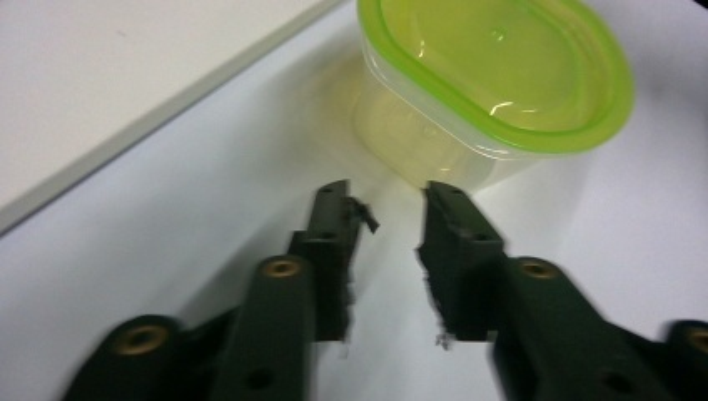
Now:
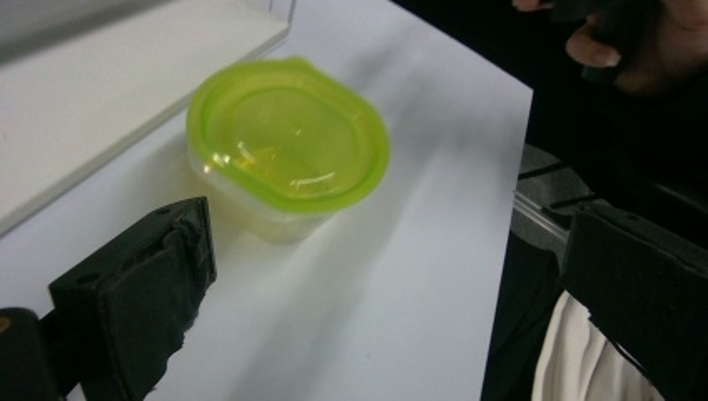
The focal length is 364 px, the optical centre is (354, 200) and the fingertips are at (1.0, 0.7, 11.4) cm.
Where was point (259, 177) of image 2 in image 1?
[462, 90]
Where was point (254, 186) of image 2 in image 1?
[460, 100]
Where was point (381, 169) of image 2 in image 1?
[625, 107]
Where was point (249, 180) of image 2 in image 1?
[451, 91]
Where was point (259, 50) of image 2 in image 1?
out of view
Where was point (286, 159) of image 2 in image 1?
[483, 72]
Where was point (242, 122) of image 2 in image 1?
[429, 14]
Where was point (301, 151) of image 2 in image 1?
[500, 63]
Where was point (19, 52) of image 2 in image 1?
out of view
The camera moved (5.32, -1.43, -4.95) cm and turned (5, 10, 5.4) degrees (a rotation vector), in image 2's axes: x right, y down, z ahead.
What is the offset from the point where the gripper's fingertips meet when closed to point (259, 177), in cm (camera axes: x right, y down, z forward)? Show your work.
Match in image 1: (462, 90)
Lens distortion: small
Without the rotation = (462, 90) rotated by (-5, -10, -5.4) degrees = (385, 121)
Parallax in x = 385 − 259 = 126 px
Pixels from centre = 385 − 354 = 31 px
Depth = (focal length × move right − pixels from centre × move ahead) ÷ parallax = (364 × 5.32 − 31 × (-4.95)) ÷ 126 = (1936.48 − (-153.45)) ÷ 126 = 2089.93 ÷ 126 = 16.6 cm
Right of the camera = (x − centre x) × depth ÷ focal length = (259 − 354) × 16.6 ÷ 364 = -4.3 cm
Down from the camera = (y − centre y) × depth ÷ focal length = (177 − 200) × 16.6 ÷ 364 = -1.0 cm
From the fingertips = (right, down, depth) − fingertips = (-4.3, -1.0, 16.6) − (1.0, 0.7, 11.4) = (-5.3, -1.7, 5.2) cm
Between the fingers? no
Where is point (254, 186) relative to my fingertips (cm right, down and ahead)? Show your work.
Match in image 1: (460, 100)
Lens distortion: small
Without the rotation = (460, 100) rotated by (-5, -10, -5.4) degrees = (385, 130)
Parallax in x = 385 − 254 = 131 px
Pixels from centre = 385 − 354 = 31 px
Depth = (focal length × move right − pixels from centre × move ahead) ÷ parallax = (364 × 5.32 − 31 × (-4.95)) ÷ 131 = (1936.48 − (-153.45)) ÷ 131 = 2089.93 ÷ 131 = 16.0 cm
Right of the camera = (x − centre x) × depth ÷ focal length = (254 − 354) × 16.0 ÷ 364 = -4.4 cm
Down from the camera = (y − centre y) × depth ÷ focal length = (186 − 200) × 16.0 ÷ 364 = -0.6 cm
From the fingertips = (right, down, depth) − fingertips = (-4.4, -0.6, 16.0) − (1.0, 0.7, 11.4) = (-5.4, -1.3, 4.6) cm
Between the fingers? no
